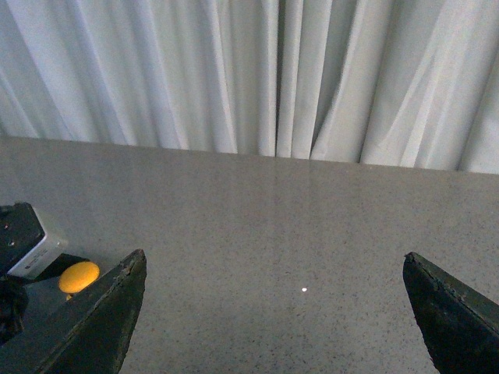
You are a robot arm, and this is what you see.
End effector frame, image vertical: up or down toward the yellow button? Answer: down
What's the left-right separation from the fingertips to the yellow button? (in metres) Answer: left: 0.177
What depth does the camera see the yellow button at? (in metres) Answer: 0.310
